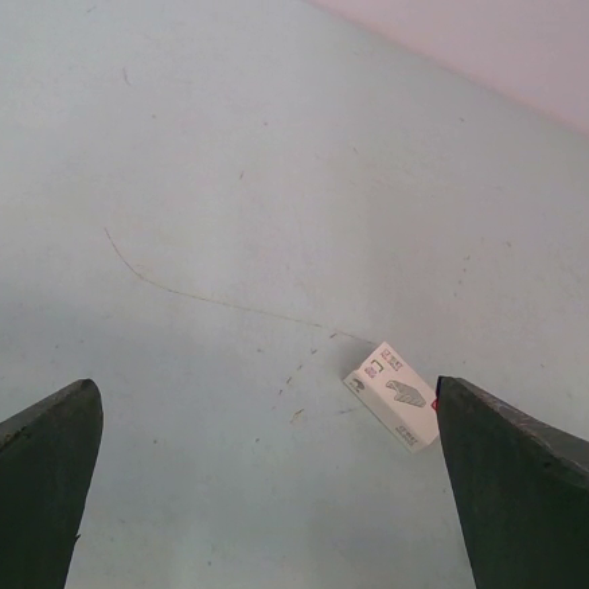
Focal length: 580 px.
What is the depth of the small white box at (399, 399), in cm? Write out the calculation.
True size ≈ 3.3 cm
Endpoints: (379, 419), (421, 378)
Apparent size = √((421 − 379)² + (419 − 378)²) = 59 px
Depth = focal length × true size / apparent size = 580 × 3.3 / 59 = 32.4 cm
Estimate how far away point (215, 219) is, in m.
0.348
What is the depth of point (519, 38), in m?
0.579
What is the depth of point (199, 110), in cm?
40.1
